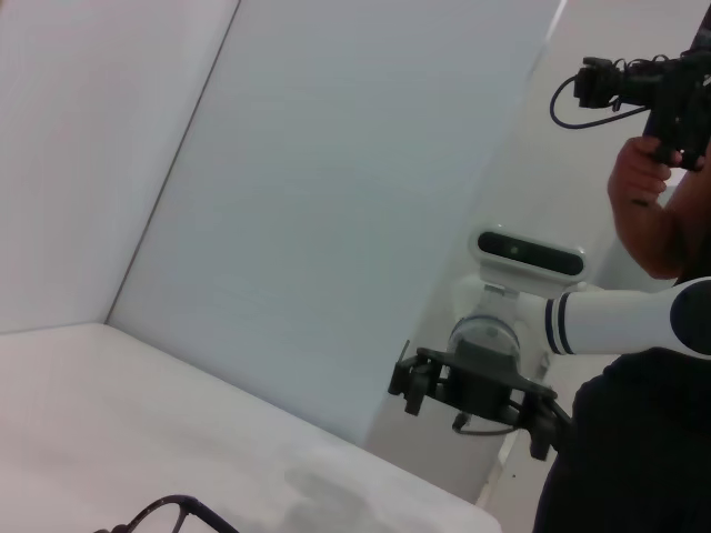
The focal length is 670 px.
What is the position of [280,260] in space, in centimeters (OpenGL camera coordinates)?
(-9.1, 1.3, -90.8)

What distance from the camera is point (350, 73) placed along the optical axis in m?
0.893

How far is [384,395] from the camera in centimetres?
90.0

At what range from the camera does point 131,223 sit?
0.897 m

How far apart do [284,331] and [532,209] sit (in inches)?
48.90

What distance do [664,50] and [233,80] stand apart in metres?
1.535

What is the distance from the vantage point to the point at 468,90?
87.6 cm

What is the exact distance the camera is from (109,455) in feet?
1.902

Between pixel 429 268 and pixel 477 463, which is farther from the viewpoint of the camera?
pixel 477 463

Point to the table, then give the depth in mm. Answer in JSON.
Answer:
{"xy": [133, 422], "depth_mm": 662}

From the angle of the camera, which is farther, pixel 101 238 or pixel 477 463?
pixel 477 463

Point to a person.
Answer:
(654, 211)

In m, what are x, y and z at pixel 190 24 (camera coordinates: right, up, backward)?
(-0.190, 0.296, -0.822)

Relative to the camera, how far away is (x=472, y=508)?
0.844m

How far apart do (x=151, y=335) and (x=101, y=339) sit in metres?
0.081

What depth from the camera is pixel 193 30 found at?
32.92 inches

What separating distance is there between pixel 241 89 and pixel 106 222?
0.253 metres

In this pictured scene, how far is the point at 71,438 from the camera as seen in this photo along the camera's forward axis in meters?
0.580

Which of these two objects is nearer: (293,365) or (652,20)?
(293,365)
